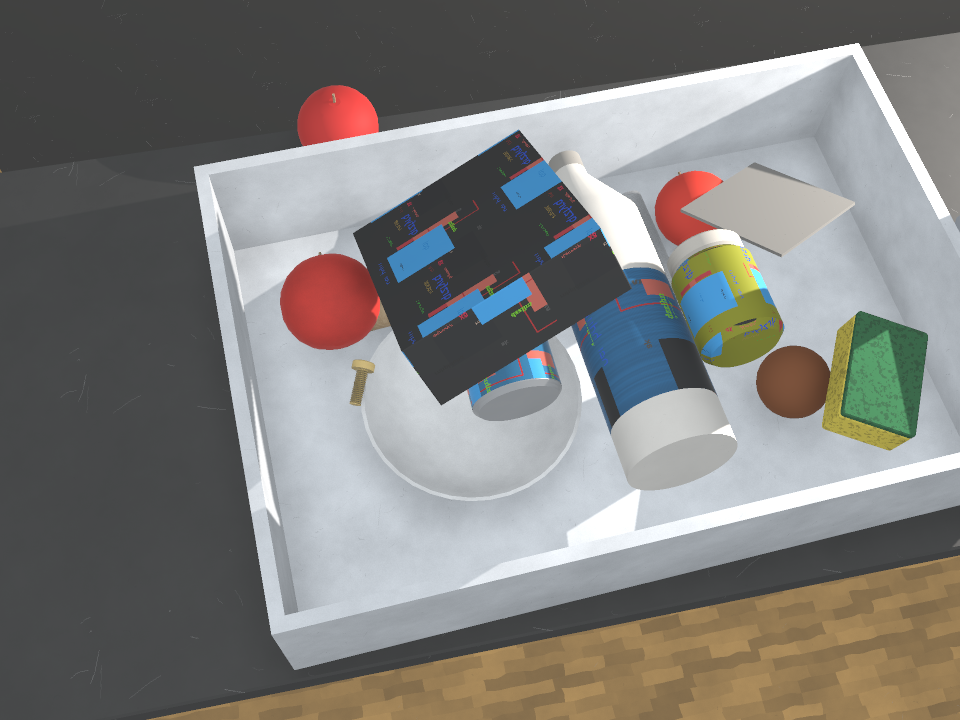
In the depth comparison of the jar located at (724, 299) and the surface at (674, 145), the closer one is the jar located at (724, 299).
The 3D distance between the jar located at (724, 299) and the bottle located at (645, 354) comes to 7.3 centimetres.
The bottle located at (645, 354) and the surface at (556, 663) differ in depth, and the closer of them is the bottle located at (645, 354).
